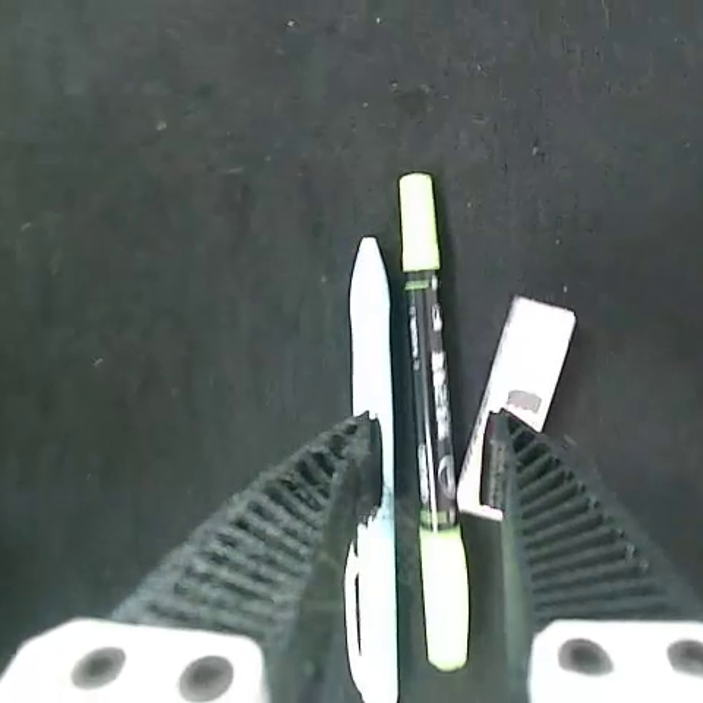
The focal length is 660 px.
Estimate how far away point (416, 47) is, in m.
0.19
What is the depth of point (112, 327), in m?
0.20
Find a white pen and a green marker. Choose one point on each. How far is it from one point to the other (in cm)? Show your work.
White pen: pixel (371, 560), depth: about 18.9 cm
Green marker: pixel (440, 530), depth: about 19.0 cm
Offset in the image plane: about 2.1 cm
Depth offset = 19.0 - 18.9 = 0.1 cm
Distance = sqrt(offset in the image plane^2 + depth offset^2) = sqrt(2.1^2 + 0.1^2) = 2.1 cm
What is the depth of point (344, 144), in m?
0.19
